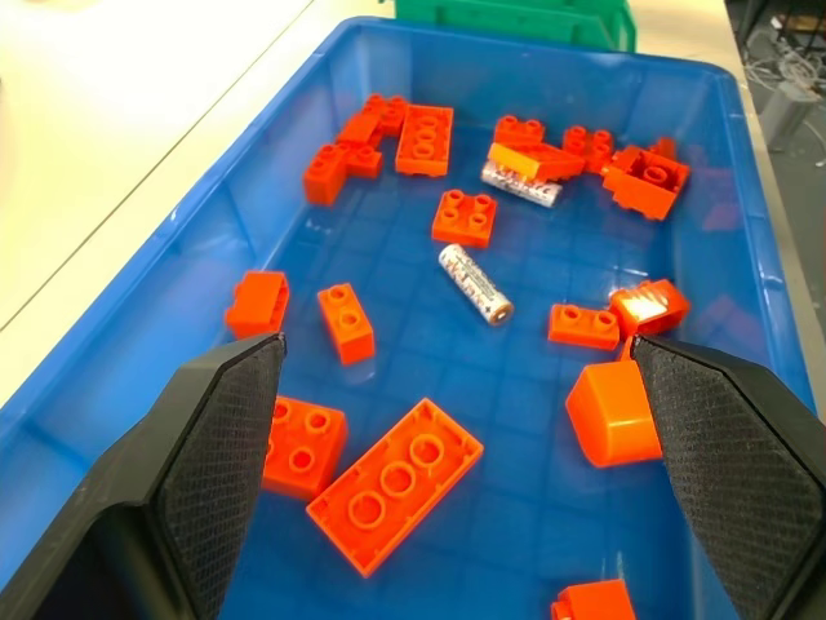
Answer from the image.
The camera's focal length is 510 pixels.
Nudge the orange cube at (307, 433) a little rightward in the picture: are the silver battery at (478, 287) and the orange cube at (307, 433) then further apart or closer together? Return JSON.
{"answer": "closer together"}

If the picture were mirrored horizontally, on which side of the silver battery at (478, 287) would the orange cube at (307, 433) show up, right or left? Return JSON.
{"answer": "right"}

